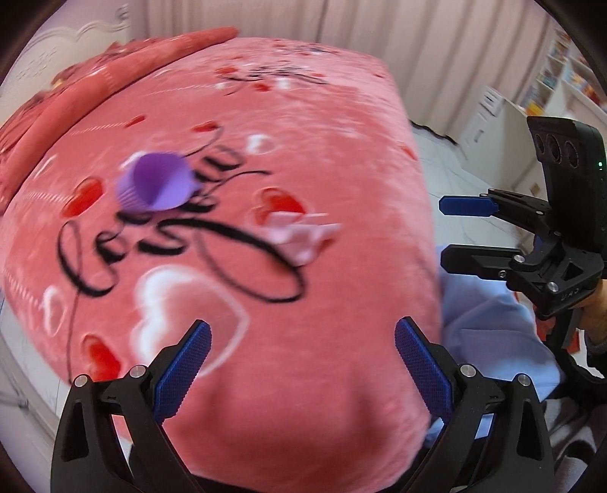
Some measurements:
Prompt: Is the distance from the camera to pixel [292, 453] greater than the distance to pixel [400, 226]? Reply YES or NO.
Response: NO

Prompt: How far from the camera would you say pixel [484, 175] is? In mm, please.
Response: 1321 mm

Prompt: How much distance separates the camera from pixel [373, 292]? In mm, please.
Response: 201 mm

Prompt: Report the depth value at pixel [227, 274]. In mm, please.
Response: 193 mm

Prompt: If I drew a straight line from pixel [261, 202] to pixel [292, 453], how long would it be? In mm, please.
Response: 234 mm

Prompt: For pixel [449, 112] and pixel [261, 202], which is farther from the camera?
Response: pixel [449, 112]

Prompt: How far off is pixel [227, 274] from pixel [484, 175]? In mm, please.
Response: 2001 mm

